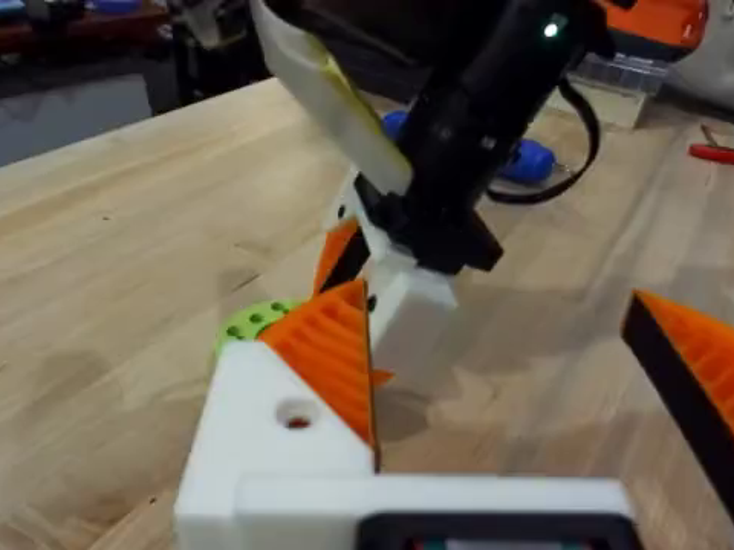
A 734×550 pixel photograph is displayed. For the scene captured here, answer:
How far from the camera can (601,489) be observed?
0.114 m

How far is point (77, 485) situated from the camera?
0.992 ft

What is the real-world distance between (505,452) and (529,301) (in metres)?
0.156

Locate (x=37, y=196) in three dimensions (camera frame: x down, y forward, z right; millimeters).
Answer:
(-74, 529, -311)

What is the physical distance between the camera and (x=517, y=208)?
0.580m

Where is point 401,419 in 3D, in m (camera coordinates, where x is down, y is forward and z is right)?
(0.092, 0.355, 0.022)

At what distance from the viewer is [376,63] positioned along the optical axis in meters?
0.780

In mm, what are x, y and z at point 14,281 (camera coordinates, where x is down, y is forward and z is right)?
(5, 431, -272)

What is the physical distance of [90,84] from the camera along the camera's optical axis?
4.769 ft

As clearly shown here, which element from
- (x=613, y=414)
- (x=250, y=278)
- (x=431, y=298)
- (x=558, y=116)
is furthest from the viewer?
(x=558, y=116)

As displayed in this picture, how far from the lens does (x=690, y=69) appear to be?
2.707 feet

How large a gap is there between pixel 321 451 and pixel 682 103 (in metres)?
0.956

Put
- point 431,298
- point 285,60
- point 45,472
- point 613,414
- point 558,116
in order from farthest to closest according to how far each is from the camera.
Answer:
point 558,116
point 613,414
point 45,472
point 431,298
point 285,60

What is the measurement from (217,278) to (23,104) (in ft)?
4.092

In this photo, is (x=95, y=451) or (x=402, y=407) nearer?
(x=95, y=451)

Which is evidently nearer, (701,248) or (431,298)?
(431,298)

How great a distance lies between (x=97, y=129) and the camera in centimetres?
150.4

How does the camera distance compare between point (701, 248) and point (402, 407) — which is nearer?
point (402, 407)

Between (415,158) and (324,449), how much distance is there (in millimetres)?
174

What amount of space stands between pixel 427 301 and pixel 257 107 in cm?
56.5

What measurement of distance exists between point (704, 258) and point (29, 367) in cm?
57.4

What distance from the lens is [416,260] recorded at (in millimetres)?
273

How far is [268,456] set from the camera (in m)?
0.134
